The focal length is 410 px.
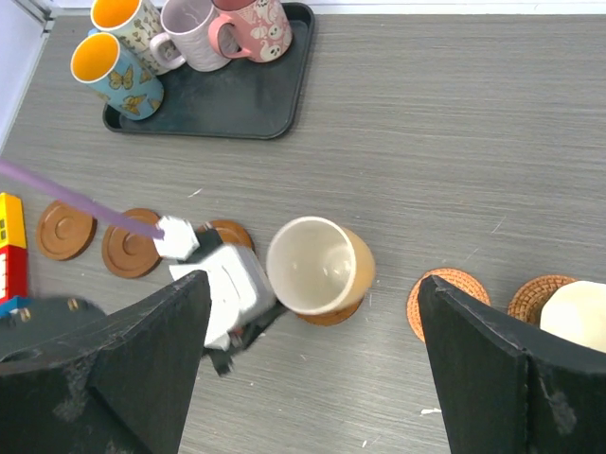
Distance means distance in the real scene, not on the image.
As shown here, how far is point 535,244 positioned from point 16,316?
50.8 centimetres

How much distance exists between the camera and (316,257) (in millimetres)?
389

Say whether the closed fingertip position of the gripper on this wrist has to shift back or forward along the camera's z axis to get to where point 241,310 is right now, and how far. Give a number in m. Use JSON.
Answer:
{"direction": "forward", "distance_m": 0.096}

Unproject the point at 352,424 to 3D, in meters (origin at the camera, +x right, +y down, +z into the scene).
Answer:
(0.060, 0.238, 0.487)

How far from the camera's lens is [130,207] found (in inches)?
26.20

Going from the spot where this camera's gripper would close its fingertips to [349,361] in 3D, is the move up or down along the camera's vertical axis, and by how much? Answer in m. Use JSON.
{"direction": "down", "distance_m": 0.149}

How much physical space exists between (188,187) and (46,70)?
43.0cm

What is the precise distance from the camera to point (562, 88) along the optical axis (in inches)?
20.63

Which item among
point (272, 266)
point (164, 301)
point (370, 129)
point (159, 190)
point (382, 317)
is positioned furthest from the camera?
point (159, 190)

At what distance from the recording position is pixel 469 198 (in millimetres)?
521

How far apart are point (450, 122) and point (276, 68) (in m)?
0.286

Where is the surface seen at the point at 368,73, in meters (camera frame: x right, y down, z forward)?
(0.099, -0.230, 0.611)

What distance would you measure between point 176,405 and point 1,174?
2.771ft

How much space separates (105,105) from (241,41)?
0.270m

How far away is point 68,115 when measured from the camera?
0.759 meters

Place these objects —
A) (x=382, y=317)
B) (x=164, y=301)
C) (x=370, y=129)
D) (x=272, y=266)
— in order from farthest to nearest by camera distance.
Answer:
(x=370, y=129), (x=382, y=317), (x=272, y=266), (x=164, y=301)

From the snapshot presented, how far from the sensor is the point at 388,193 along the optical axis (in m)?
0.552

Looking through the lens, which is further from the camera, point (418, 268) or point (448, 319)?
point (418, 268)

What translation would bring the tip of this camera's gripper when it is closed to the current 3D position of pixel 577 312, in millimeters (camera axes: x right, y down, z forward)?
(245, 58, 207)

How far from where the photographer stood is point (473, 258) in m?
0.499

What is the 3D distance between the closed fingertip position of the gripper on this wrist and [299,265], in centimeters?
23.8

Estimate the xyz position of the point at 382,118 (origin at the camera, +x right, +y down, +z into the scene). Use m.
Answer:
(0.114, -0.156, 0.585)

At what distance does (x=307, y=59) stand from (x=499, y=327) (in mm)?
627

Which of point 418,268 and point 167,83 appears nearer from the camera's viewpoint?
point 418,268

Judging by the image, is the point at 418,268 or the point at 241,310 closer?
the point at 241,310

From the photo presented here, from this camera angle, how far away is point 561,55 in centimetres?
53.7

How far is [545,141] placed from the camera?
51.2cm
